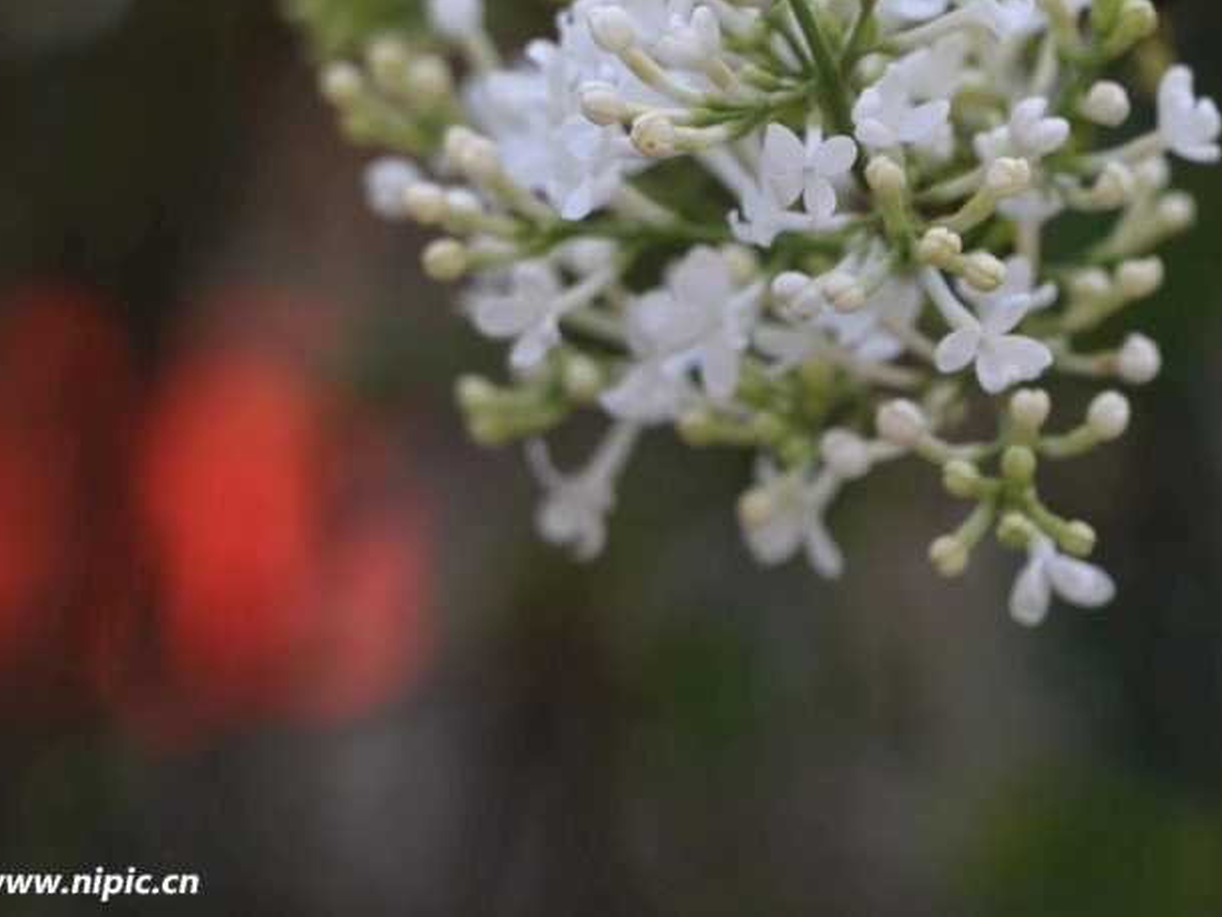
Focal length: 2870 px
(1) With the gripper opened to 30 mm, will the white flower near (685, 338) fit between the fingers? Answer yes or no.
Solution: yes
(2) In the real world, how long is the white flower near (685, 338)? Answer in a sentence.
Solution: Taking its longest dimension, the white flower near (685, 338) measures about 18 mm.
